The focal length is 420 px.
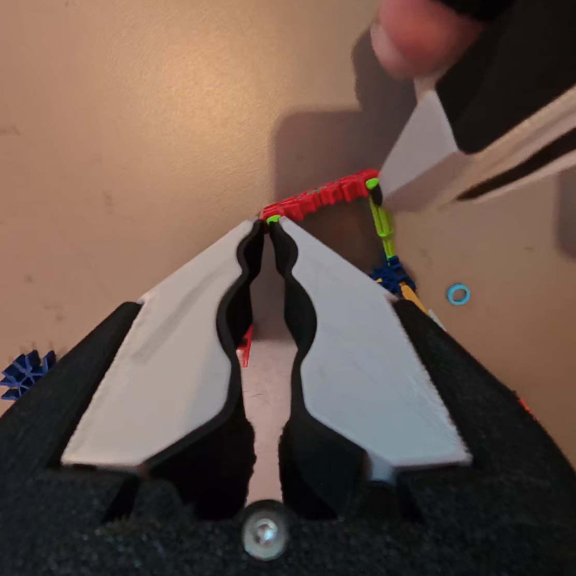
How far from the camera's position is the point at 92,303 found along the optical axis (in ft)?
0.597

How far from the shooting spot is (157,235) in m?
0.173

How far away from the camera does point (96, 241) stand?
6.80 inches

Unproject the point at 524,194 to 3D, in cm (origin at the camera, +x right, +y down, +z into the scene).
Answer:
(9.6, -3.9, 17.4)

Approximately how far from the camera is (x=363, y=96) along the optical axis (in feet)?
0.517

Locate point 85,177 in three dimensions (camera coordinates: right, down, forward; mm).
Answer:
(-82, -45, 163)

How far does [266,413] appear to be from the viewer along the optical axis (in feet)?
0.678

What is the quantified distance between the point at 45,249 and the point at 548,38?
7.22 inches

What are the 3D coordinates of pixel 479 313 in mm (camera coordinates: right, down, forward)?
(85, 10, 192)

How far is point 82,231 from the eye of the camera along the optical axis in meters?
0.171

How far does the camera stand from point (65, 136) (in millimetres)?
157

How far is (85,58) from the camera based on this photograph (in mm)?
148

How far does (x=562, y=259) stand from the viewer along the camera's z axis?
0.607 ft
